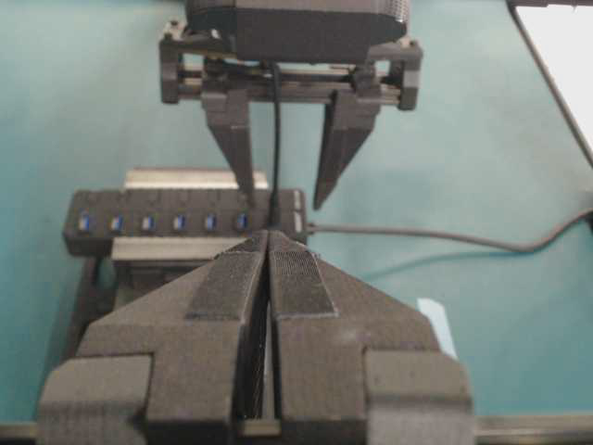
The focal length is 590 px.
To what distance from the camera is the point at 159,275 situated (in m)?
0.368

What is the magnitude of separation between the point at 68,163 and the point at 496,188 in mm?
335

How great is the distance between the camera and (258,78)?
0.314m

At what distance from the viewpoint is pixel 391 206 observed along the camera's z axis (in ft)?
1.457

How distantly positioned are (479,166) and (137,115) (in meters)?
0.287

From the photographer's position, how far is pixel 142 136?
48.2 cm

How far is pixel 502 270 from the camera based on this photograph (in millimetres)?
411

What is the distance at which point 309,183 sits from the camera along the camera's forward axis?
45.6 centimetres

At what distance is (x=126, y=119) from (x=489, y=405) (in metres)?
0.353

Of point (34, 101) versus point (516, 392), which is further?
point (34, 101)

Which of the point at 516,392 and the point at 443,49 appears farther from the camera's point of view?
the point at 443,49

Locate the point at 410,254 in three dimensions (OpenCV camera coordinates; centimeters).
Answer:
(8.8, 2.5, 41.5)

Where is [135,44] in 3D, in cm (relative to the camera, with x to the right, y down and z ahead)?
(-14.6, -16.8, 57.1)

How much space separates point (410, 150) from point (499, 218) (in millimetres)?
92

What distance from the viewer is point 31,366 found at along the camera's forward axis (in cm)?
34.6

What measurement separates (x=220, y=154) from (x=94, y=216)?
0.128 metres

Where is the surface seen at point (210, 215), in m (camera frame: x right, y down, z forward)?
(-0.049, -0.002, 0.383)

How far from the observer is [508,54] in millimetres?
592

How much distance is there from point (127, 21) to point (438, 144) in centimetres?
33.7

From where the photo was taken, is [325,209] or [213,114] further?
[325,209]

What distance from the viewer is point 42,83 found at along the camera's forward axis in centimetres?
52.3
